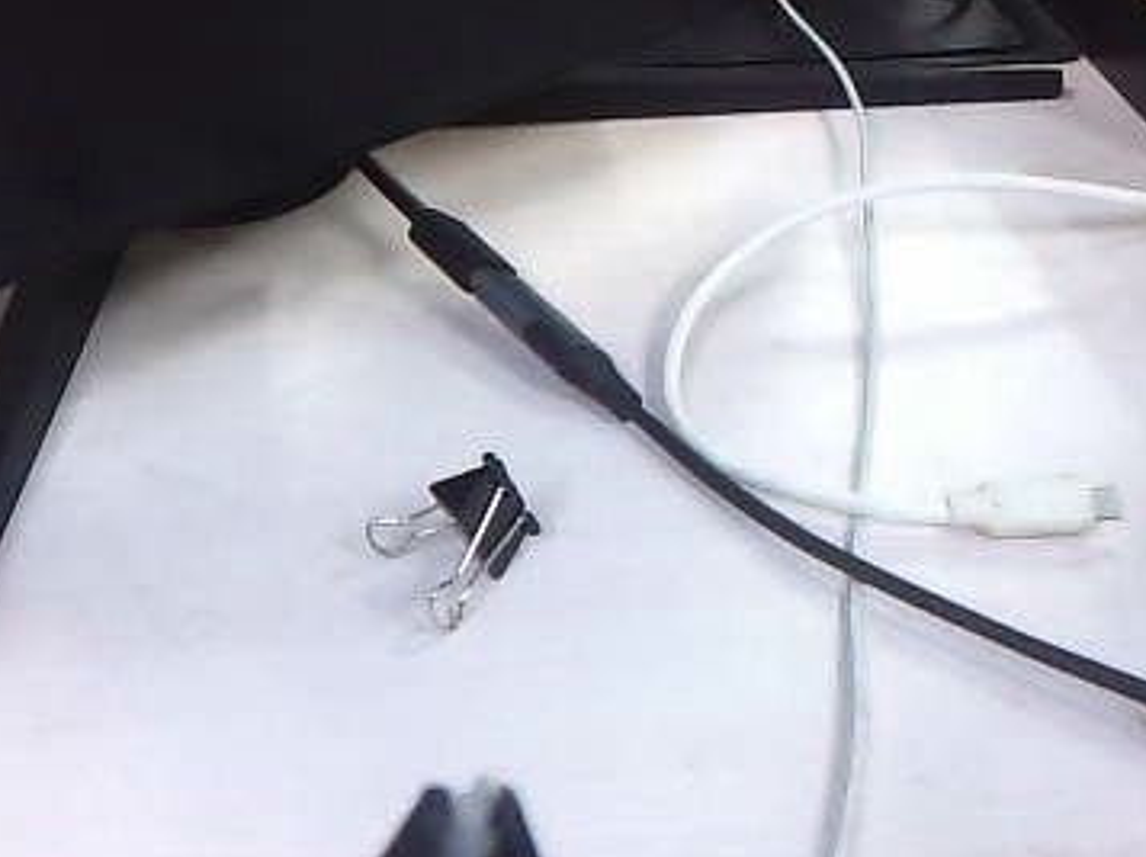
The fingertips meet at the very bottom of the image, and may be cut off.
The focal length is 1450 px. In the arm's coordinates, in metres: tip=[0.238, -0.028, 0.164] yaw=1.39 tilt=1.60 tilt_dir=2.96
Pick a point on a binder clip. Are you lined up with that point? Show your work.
Binder clip: at (479, 505)
Going straight down, the gripper lands: below the image
Offset right in the image ≈ -0.020 m
Offset up in the image ≈ 0.183 m
Image right, in the arm's axes = (cos(yaw), sin(yaw)) = (cos(1.39), sin(1.39)) = (0.180, 0.984)
Image up, in the arm's axes = (-sin(yaw), cos(yaw)) = (-0.984, 0.180)
Move = offset right × image right + offset up × image up = -0.020 × (0.180, 0.984) + 0.183 × (-0.984, 0.180) = (-0.184, 0.013) m
Goal = tip + move = (0.238, -0.028) + (-0.184, 0.013) = (0.054, -0.015) m
Distance to move = √((-0.184)² + 0.013²) = 0.184 m
Lined up (within 0.02 m)? 0.184 ≥ 0.02, so no
